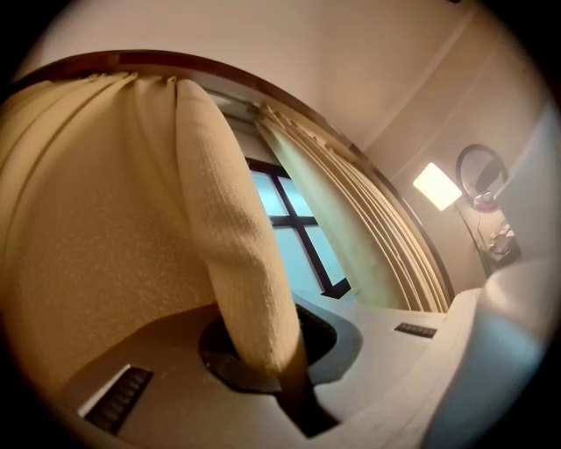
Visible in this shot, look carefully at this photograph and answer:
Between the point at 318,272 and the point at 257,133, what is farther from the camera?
the point at 257,133

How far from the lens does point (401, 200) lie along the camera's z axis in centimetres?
103.5

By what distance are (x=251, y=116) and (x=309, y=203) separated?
697 mm

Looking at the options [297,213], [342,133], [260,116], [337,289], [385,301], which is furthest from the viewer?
[342,133]

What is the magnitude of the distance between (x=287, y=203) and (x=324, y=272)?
276mm

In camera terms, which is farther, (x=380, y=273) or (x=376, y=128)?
(x=376, y=128)

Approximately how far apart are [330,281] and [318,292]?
0.070m

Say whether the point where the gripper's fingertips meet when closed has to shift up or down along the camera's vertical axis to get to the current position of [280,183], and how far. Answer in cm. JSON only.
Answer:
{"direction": "up", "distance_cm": 21.7}

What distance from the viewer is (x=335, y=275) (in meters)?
0.396

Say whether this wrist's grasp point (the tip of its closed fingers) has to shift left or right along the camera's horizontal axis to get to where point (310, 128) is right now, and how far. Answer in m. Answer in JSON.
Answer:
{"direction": "right", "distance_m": 0.216}

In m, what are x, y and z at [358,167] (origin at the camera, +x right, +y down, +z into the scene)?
(0.829, -0.572, 1.199)

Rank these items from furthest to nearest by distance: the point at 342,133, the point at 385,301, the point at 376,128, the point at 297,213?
1. the point at 376,128
2. the point at 342,133
3. the point at 297,213
4. the point at 385,301

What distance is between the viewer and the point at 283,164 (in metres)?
0.489

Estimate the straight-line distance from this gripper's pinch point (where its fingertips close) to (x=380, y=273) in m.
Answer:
0.263

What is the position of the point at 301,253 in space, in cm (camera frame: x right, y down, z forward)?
(6.7, 9.6, 38.3)

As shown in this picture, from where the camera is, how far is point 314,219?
1.707 ft

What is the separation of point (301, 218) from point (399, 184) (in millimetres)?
1956

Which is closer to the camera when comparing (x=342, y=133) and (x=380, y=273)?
(x=380, y=273)

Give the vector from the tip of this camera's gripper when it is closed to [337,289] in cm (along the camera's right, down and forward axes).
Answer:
(17.0, 15.7, 25.3)

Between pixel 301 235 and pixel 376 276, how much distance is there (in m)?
0.247

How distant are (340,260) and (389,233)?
22.7 centimetres

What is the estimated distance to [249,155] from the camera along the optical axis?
543 mm

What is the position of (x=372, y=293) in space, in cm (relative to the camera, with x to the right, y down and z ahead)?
(21.4, 16.6, 24.7)

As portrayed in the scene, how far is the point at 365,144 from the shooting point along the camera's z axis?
5.574 feet

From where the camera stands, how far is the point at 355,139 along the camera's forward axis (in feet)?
5.237

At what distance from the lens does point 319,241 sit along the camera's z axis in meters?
0.457

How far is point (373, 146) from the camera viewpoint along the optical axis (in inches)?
65.27
